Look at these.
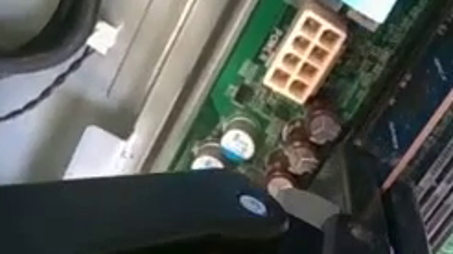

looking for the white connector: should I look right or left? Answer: right
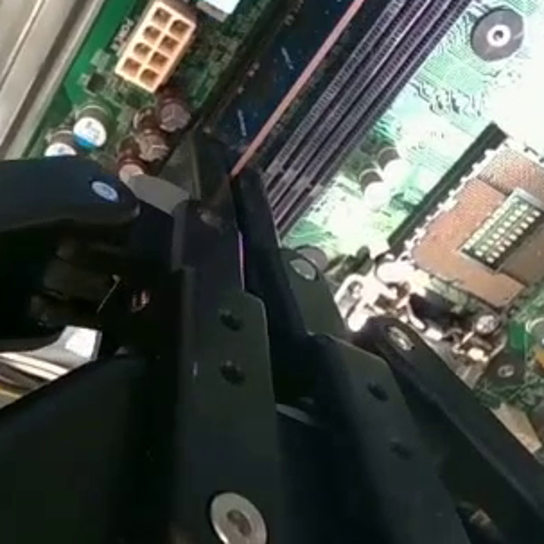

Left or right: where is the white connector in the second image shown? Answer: left
